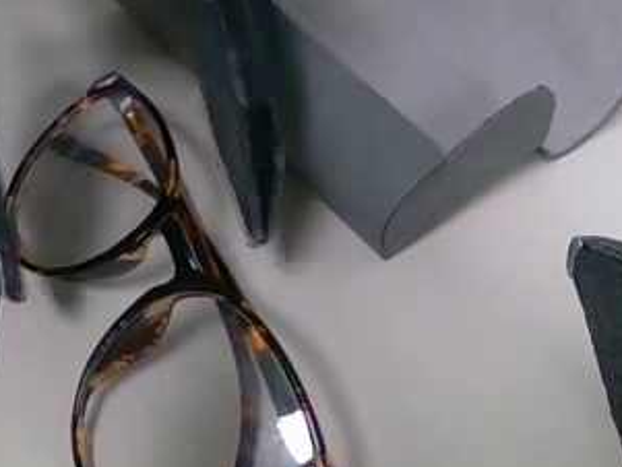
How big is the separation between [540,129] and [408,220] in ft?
0.167

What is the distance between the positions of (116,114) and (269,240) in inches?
2.12

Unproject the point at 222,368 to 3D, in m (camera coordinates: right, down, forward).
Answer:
(-0.019, 0.029, 0.176)

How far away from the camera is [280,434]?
167 millimetres

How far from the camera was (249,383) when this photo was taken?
0.175 m

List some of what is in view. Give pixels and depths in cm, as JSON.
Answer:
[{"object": "grey case", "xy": [468, 85], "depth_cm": 24.4}]

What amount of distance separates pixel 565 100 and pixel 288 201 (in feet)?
0.295

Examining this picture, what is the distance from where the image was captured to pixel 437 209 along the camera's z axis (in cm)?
20.3

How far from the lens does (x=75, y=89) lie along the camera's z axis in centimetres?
22.4

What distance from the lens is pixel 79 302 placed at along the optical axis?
0.596 feet

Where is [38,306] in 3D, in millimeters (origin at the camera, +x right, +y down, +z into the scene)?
(-62, 17, 179)

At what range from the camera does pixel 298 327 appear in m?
0.186

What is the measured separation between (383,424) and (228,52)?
0.085 meters

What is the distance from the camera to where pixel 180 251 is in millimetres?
180

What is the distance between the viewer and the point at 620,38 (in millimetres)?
239
